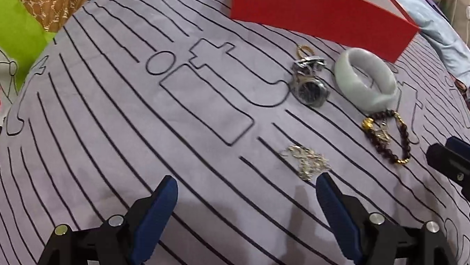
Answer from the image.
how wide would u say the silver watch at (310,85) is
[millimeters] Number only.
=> 27
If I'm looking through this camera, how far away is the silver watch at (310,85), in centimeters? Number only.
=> 16.4
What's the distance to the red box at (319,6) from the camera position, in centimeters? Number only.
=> 19.1
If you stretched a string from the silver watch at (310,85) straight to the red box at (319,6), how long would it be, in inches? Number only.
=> 3.8
